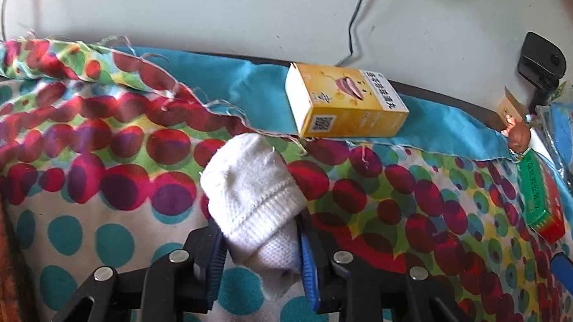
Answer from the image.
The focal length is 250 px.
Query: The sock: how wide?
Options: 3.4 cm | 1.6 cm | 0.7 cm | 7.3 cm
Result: 3.4 cm
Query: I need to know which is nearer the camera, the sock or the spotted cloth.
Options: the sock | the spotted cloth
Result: the sock
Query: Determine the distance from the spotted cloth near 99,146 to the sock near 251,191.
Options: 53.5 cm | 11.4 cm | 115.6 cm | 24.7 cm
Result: 11.4 cm
